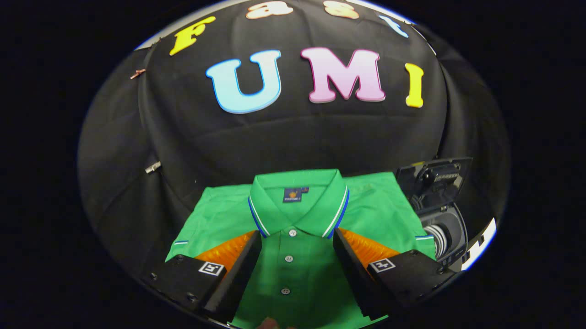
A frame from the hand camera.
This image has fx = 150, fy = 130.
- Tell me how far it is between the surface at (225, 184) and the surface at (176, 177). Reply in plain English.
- That's roughly 34.6 cm.
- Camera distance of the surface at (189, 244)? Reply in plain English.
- Around 15.8 cm.
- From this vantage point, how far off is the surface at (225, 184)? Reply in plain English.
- The camera is 79.6 cm from the surface at (225, 184).
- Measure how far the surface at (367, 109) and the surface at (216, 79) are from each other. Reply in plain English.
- About 68.2 cm, straight-line.
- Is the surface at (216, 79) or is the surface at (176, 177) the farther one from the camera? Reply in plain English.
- That's the surface at (176, 177).
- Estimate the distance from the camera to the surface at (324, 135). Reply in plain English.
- Around 64.8 cm.
